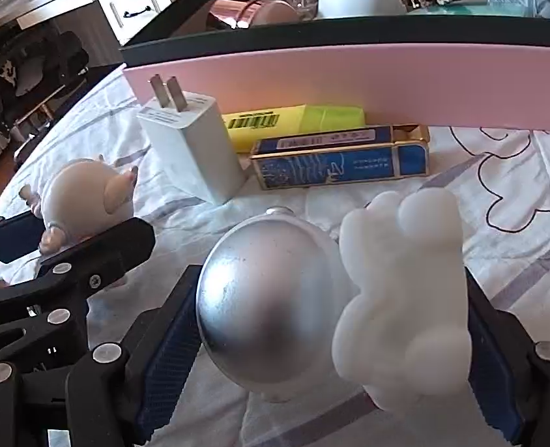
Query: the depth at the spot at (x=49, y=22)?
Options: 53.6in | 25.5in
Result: 53.6in
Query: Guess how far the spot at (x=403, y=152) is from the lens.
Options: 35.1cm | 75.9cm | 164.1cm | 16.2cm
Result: 16.2cm
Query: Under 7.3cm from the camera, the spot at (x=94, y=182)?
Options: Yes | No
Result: No
